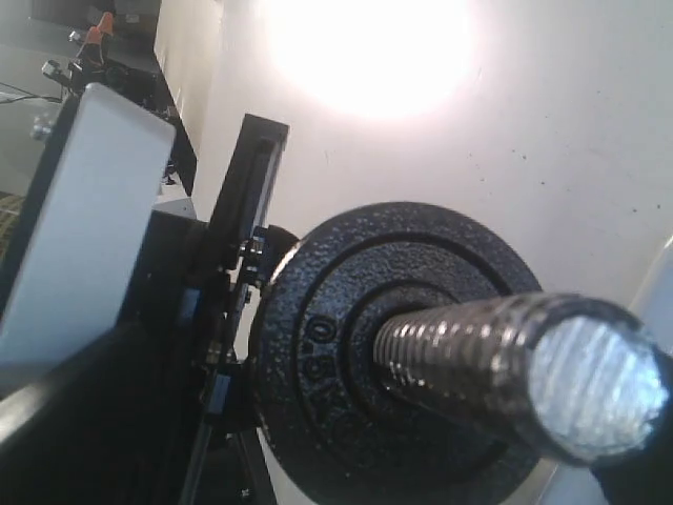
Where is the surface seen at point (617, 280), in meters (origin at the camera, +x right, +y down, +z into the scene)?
(0.109, 0.020, 0.202)

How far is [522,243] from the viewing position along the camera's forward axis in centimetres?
24.7

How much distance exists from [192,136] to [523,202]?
0.89 m

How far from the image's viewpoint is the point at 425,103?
1.090 ft

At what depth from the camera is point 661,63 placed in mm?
196

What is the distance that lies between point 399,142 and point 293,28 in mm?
298

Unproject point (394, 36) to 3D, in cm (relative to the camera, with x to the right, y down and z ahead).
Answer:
(4.4, -14.0, 38.1)

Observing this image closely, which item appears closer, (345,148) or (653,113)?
(653,113)

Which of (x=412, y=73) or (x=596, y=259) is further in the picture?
(x=412, y=73)

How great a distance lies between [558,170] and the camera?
0.23 m

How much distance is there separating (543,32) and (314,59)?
300 mm

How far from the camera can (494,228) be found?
26.5 centimetres

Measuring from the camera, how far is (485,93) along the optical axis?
0.28m

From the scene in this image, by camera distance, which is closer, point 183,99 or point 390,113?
point 390,113

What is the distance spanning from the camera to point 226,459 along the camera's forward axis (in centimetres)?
58.3

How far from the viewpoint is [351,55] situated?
443mm

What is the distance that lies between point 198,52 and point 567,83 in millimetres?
1009
